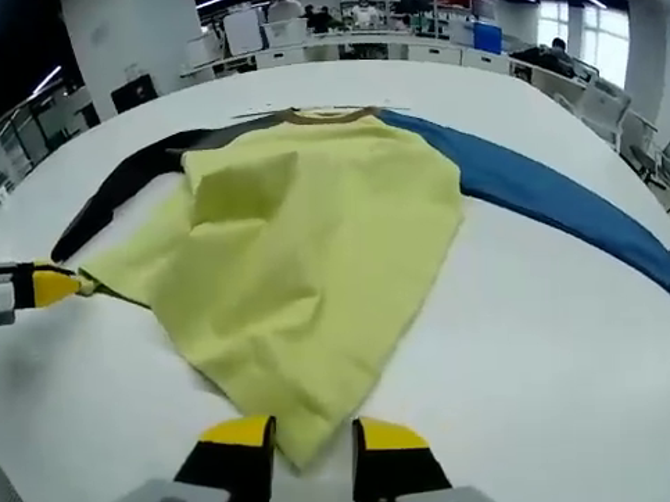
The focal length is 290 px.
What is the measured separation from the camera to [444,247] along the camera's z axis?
0.607ft

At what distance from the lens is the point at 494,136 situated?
329 millimetres

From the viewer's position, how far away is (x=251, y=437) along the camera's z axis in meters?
0.081

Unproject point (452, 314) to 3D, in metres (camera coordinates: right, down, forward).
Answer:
(0.066, 0.034, 0.151)

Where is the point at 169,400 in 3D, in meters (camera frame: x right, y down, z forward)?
(-0.087, 0.078, 0.122)

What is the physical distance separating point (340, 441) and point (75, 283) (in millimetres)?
229

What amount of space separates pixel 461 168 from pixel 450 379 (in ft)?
0.661

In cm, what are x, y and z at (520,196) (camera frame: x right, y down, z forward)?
(16.9, -5.4, 22.4)

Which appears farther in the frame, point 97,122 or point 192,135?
point 97,122

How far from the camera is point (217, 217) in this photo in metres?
0.195

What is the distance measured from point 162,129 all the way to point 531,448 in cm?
71.9

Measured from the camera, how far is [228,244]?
0.176 metres

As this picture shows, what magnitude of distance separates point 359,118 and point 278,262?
26.3 centimetres

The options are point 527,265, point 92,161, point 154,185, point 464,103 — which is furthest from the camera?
point 92,161

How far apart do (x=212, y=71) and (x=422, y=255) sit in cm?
313.4

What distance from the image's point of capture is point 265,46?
190.1 centimetres

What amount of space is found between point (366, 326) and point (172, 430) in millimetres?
116

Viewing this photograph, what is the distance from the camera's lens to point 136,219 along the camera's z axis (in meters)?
0.255

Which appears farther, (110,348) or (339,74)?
(339,74)

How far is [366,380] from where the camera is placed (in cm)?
12.6

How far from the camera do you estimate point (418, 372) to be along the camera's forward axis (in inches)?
5.08

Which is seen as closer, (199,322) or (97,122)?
(199,322)

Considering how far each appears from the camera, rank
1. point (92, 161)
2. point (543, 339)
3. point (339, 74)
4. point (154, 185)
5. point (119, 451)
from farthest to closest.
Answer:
point (339, 74)
point (92, 161)
point (154, 185)
point (543, 339)
point (119, 451)
